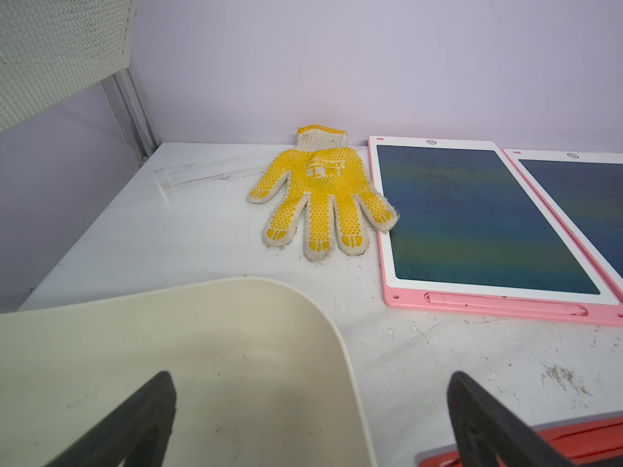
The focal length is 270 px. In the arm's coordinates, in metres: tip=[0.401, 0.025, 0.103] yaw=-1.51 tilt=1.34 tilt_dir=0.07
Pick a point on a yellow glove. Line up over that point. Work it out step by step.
Yellow glove: pixel (322, 169)
Going straight down, the gripper lands at: (317, 455)
Gap right in the picture ~ 0.008 m
Gap up in the picture ~ 0.272 m
Picture right, in the arm's axes = (cos(yaw), sin(yaw)) = (cos(-1.51), sin(-1.51)) = (0.061, -0.998)
Picture up, in the arm's axes = (-sin(yaw), cos(yaw)) = (0.998, 0.061)
Move = gap right * picture right + gap up * picture up = 0.008 * (0.061, -0.998) + 0.272 * (0.998, 0.061) = (0.272, 0.009) m
Goal = tip + move = (0.401, 0.025) + (0.272, 0.009) = (0.673, 0.034) m
Length of the move = sqrt(0.272**2 + 0.009**2) = 0.272 m
Lined up already (within 0.02 m)? 0.272 >= 0.02, so no
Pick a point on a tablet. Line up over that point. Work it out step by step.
Tablet: pixel (478, 252)
Going straight down, the gripper lands at: (317, 455)
Gap right in the picture ~ 0.152 m
Gap up in the picture ~ 0.145 m
Picture right, in the arm's axes = (cos(yaw), sin(yaw)) = (cos(-1.51), sin(-1.51)) = (0.061, -0.998)
Picture up, in the arm's axes = (-sin(yaw), cos(yaw)) = (0.998, 0.061)
Move = gap right * picture right + gap up * picture up = 0.152 * (0.061, -0.998) + 0.145 * (0.998, 0.061) = (0.154, -0.143) m
Goal = tip + move = (0.401, 0.025) + (0.154, -0.143) = (0.555, -0.118) m
Length of the move = sqrt(0.154**2 + (-0.143)**2) = 0.210 m
Lined up already (within 0.02 m)? 0.210 >= 0.02, so no
